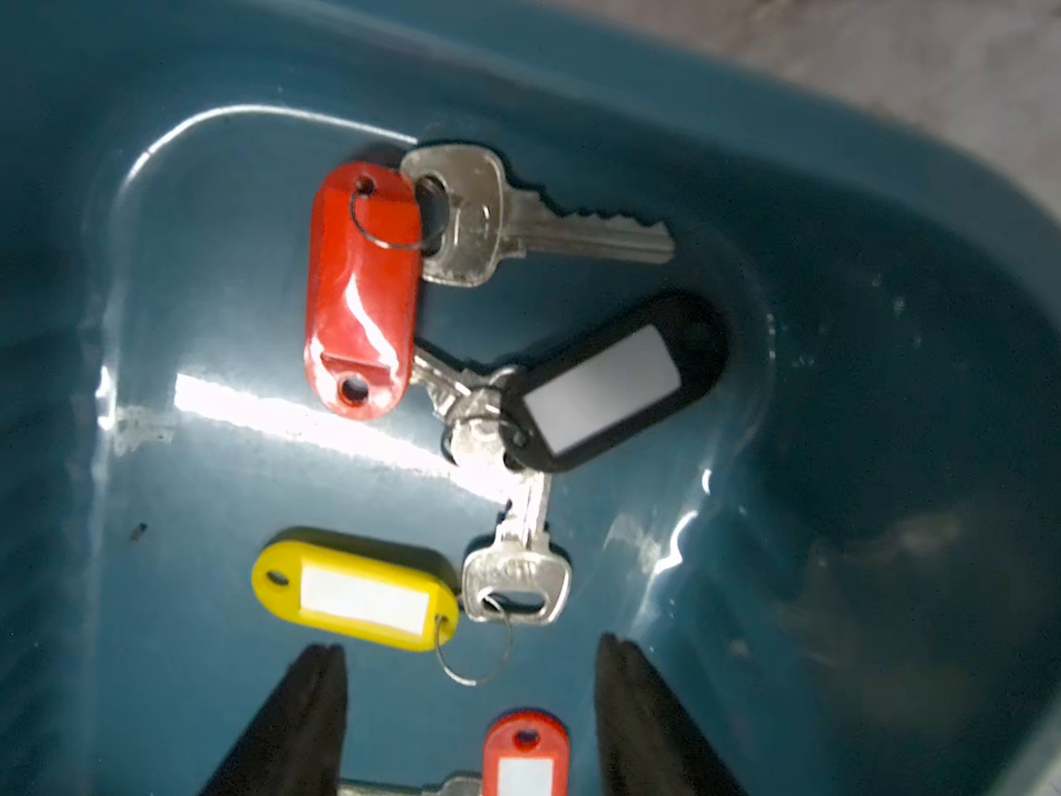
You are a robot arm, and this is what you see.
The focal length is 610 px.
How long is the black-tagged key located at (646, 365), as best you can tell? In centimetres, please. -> 4.8
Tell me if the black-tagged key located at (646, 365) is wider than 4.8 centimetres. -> nope
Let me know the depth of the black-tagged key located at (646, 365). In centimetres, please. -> 12.0
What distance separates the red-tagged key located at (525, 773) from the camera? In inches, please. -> 6.2
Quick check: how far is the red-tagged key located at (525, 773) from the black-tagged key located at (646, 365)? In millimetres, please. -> 108
